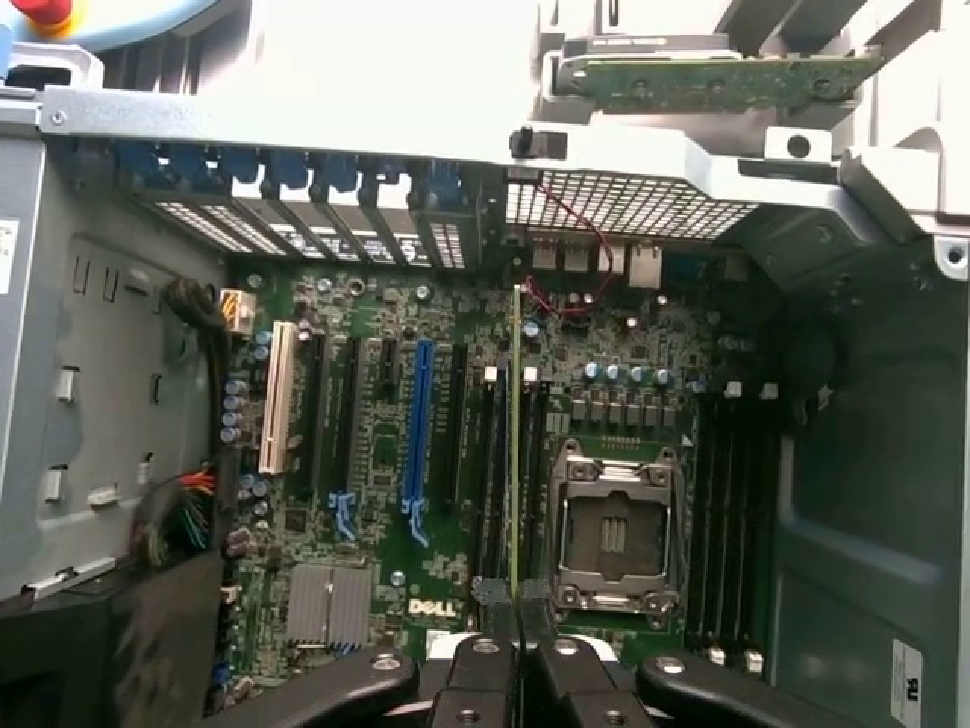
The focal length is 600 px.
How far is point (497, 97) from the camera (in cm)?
37.3
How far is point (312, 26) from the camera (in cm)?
37.9
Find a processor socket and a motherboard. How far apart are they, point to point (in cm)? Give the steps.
Processor socket: at (614, 504), depth ≈ 34.0 cm
Motherboard: at (388, 433), depth ≈ 34.7 cm
Gap across the image ≈ 13.6 cm
Depth gap = 34.7 − 34.0 = 0.7 cm
Total distance = √(gap across the image² + depth gap²) = √(13.6² + 0.7²) = 13.6 cm
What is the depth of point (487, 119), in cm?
20.3
